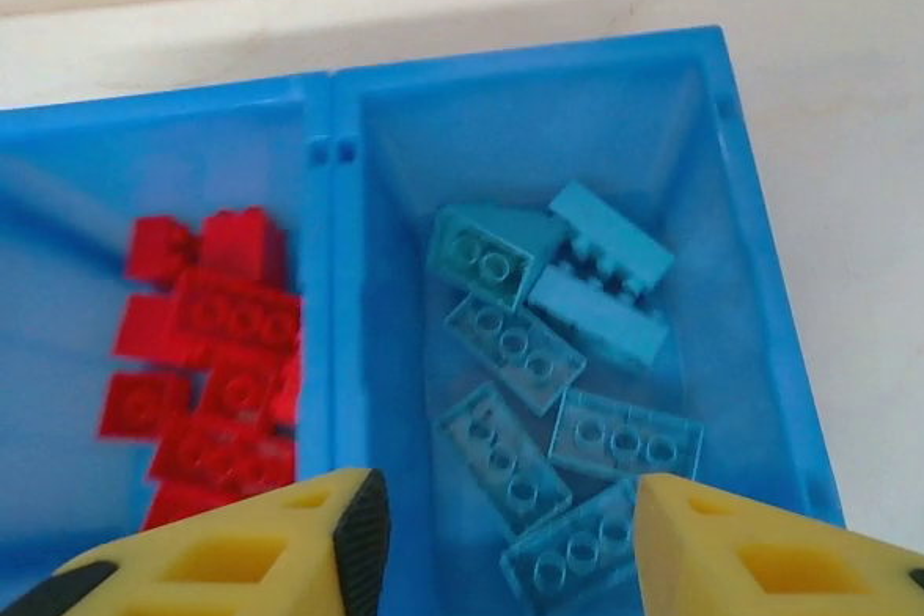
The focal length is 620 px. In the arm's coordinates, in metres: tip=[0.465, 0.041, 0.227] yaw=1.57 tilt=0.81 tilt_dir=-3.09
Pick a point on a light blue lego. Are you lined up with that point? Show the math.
Light blue lego: at (508, 464)
Spot straight below the gripper: (526, 498)
Error right in the image ≈ -0.009 m
Error up in the image ≈ 0.015 m
Image right, in the arm's axes = (cos(yaw), sin(yaw)) = (cos(1.57), sin(1.57)) = (0.001, 1.000)
Image up, in the arm's axes = (-sin(yaw), cos(yaw)) = (-1.000, 0.001)
Move = error right × image right + error up × image up = -0.009 × (0.001, 1.000) + 0.015 × (-1.000, 0.001) = (-0.015, -0.009) m
Target = tip + move = (0.465, 0.041) + (-0.015, -0.009) = (0.450, 0.032) m
Distance to move = √((-0.015)² + (-0.009)²) = 0.017 m
Lined up (within 0.02 m)? 0.017 < 0.02, so yes
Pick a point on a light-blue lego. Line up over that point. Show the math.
Light-blue lego: at (605, 437)
Spot straight below the gripper: (526, 498)
Error right in the image ≈ 0.035 m
Error up in the image ≈ 0.027 m
Image right, in the arm's axes = (cos(yaw), sin(yaw)) = (cos(1.57), sin(1.57)) = (0.001, 1.000)
Image up, in the arm's axes = (-sin(yaw), cos(yaw)) = (-1.000, 0.001)
Move = error right × image right + error up × image up = 0.035 × (0.001, 1.000) + 0.027 × (-1.000, 0.001) = (-0.027, 0.035) m
Target = tip + move = (0.465, 0.041) + (-0.027, 0.035) = (0.438, 0.076) m
Distance to move = √((-0.027)² + 0.035²) = 0.044 m
Lined up before moving (within 0.02 m)? 0.044 ≥ 0.02, so no
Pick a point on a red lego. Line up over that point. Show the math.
Red lego: at (145, 401)
Spot straight below the gripper: (526, 498)
Error right in the image ≈ -0.184 m
Error up in the image ≈ 0.042 m
Image right, in the arm's axes = (cos(yaw), sin(yaw)) = (cos(1.57), sin(1.57)) = (0.001, 1.000)
Image up, in the arm's axes = (-sin(yaw), cos(yaw)) = (-1.000, 0.001)
Move = error right × image right + error up × image up = -0.184 × (0.001, 1.000) + 0.042 × (-1.000, 0.001) = (-0.042, -0.184) m
Target = tip + move = (0.465, 0.041) + (-0.042, -0.184) = (0.423, -0.143) m
Distance to move = √((-0.042)² + (-0.184)²) = 0.189 m
Lined up before moving (within 0.02 m)? 0.189 ≥ 0.02, so no
